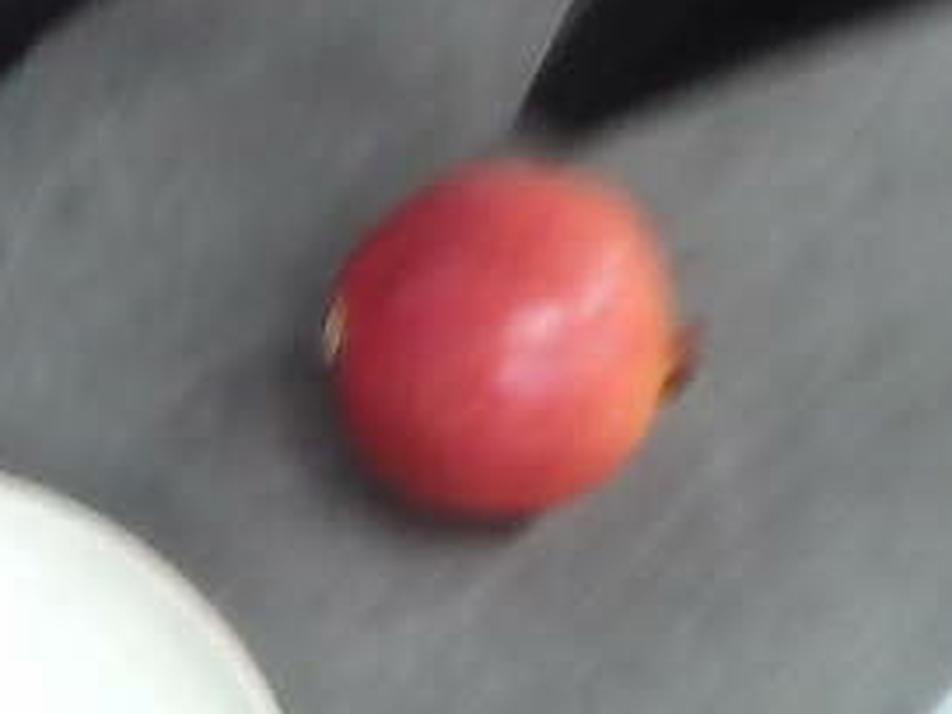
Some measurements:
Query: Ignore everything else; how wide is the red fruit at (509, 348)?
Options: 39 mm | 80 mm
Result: 80 mm
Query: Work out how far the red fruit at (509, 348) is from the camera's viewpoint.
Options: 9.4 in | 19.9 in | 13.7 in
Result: 13.7 in
